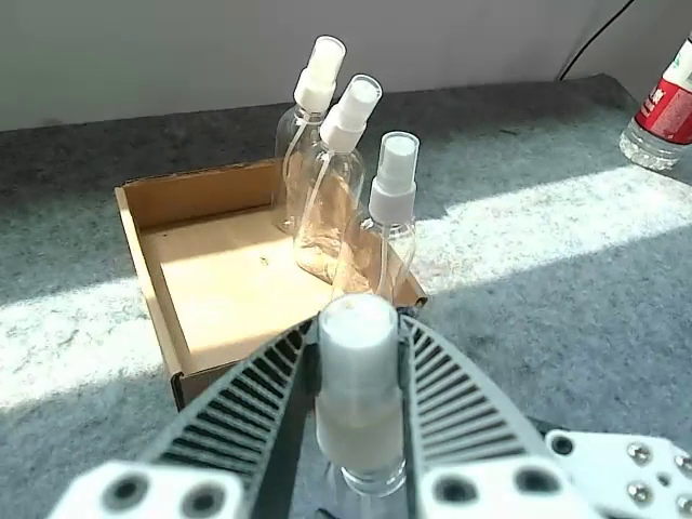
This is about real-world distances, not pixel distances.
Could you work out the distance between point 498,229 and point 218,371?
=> around 10.7 inches
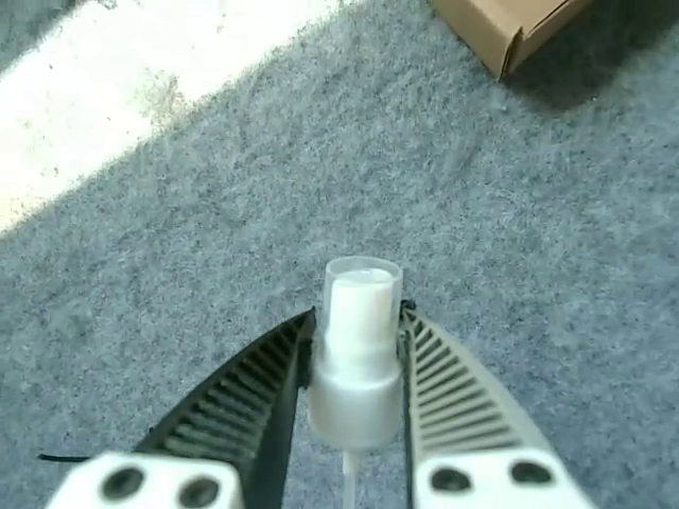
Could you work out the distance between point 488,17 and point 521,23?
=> around 0.4 inches
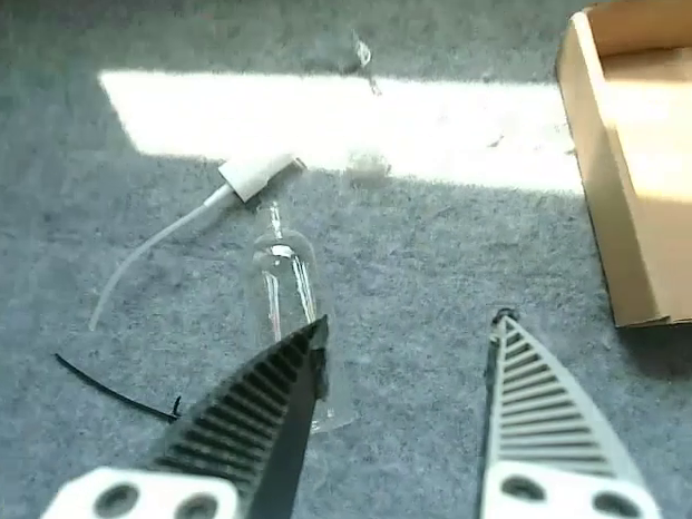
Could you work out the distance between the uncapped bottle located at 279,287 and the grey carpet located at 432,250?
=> around 3.2 inches
